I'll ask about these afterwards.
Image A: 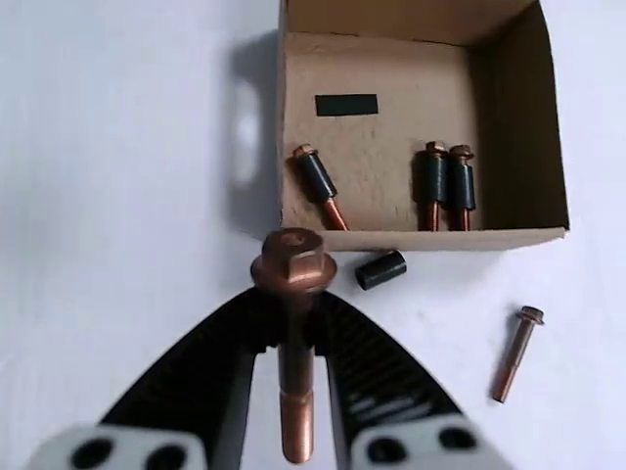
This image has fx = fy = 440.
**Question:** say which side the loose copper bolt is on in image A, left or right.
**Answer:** Right

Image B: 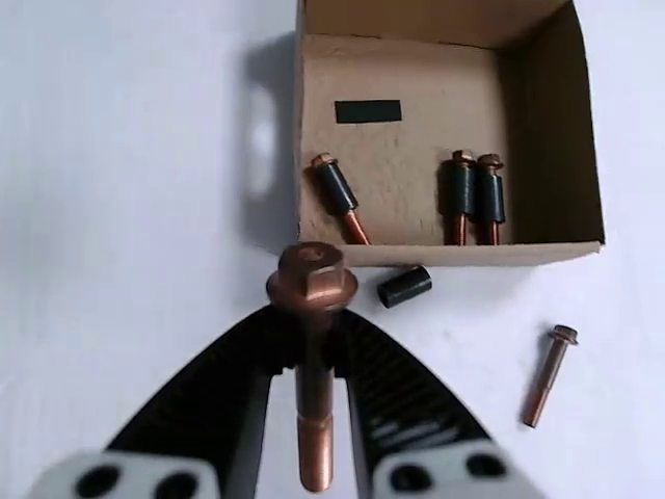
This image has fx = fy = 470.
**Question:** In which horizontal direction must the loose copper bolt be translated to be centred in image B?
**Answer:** Left

